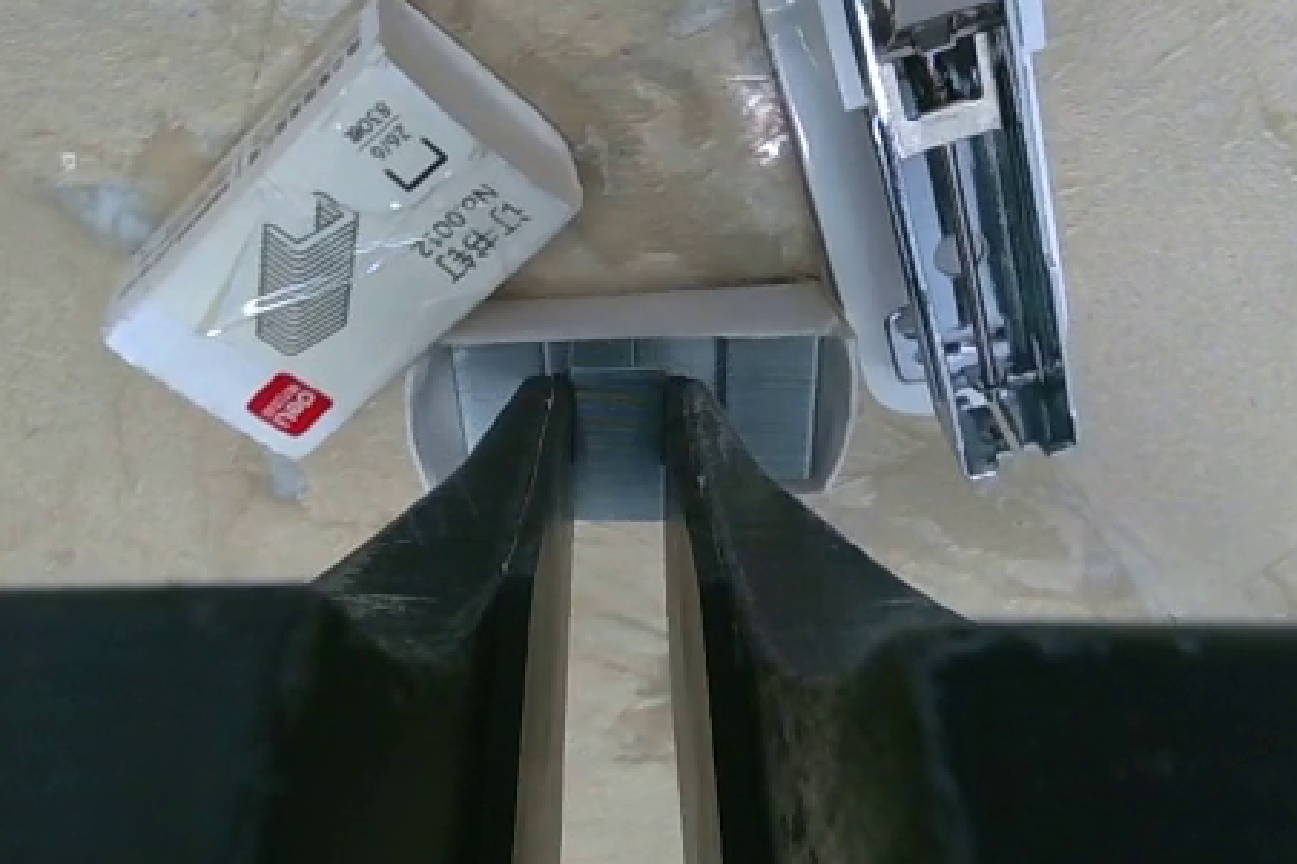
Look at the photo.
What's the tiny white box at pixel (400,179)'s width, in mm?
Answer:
That'd be about 33mm.
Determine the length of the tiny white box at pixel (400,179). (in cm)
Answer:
My estimate is 5.5cm.
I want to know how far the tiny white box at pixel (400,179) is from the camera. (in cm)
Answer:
Close to 12.8cm.
